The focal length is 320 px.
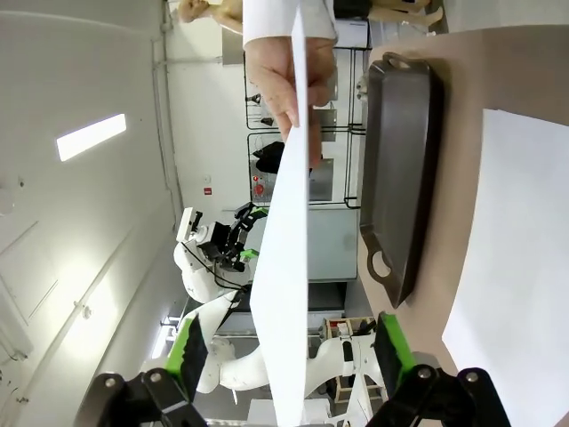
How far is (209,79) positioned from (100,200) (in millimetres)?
2108

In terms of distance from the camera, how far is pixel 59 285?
72.01 inches

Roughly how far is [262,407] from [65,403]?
4.974 feet

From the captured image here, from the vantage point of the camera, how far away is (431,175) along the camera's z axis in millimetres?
397

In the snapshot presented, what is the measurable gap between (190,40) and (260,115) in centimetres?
134.5

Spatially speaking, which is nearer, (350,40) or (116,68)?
(116,68)

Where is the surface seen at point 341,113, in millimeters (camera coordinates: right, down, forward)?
(696, -1333, 3802)

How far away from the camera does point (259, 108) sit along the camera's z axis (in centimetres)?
382.1

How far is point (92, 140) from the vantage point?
2276 millimetres

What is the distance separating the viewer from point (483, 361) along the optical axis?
0.275 meters

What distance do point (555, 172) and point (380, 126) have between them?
472 millimetres

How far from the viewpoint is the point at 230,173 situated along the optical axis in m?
4.277

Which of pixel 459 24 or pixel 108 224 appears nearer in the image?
pixel 459 24

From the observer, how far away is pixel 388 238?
614mm

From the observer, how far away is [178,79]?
3682 mm

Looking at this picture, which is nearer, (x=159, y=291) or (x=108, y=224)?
(x=108, y=224)

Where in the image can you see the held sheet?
(286,303)

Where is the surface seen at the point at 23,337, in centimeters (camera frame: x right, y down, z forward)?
(-150.5, 67.0, 130.3)
